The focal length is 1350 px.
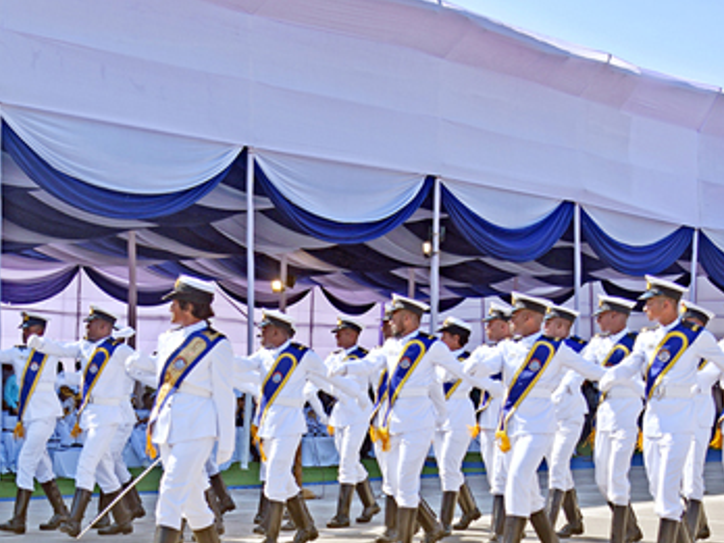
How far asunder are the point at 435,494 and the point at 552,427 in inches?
264

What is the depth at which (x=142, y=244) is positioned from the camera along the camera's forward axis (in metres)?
22.8

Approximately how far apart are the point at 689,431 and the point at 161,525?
11.4 ft

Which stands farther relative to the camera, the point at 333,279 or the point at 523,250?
the point at 333,279

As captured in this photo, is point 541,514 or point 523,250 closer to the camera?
point 541,514

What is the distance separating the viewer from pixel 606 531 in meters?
12.1

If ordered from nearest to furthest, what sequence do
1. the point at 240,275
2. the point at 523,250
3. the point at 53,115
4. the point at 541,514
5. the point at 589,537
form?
the point at 541,514 → the point at 589,537 → the point at 53,115 → the point at 523,250 → the point at 240,275

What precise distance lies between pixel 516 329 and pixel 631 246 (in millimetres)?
13223

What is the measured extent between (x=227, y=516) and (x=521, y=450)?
4.80 metres

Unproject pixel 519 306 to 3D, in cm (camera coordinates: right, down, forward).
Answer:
(116, 26, 999)

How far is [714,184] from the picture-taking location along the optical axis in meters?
24.9

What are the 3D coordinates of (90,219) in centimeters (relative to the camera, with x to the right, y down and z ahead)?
(-392, -75, 1938)

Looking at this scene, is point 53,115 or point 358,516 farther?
point 53,115

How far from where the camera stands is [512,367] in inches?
390

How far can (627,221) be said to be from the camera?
2303 cm

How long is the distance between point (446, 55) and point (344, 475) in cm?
926

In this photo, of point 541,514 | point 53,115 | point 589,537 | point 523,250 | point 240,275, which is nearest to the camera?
point 541,514

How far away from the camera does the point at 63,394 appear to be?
21338mm

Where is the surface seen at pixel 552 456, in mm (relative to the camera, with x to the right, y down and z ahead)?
(1567, 1526, 11100)

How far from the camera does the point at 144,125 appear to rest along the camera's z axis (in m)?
16.2

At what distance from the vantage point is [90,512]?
12.9 meters

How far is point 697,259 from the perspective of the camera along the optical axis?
24.3 meters

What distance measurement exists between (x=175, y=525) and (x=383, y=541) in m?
3.63
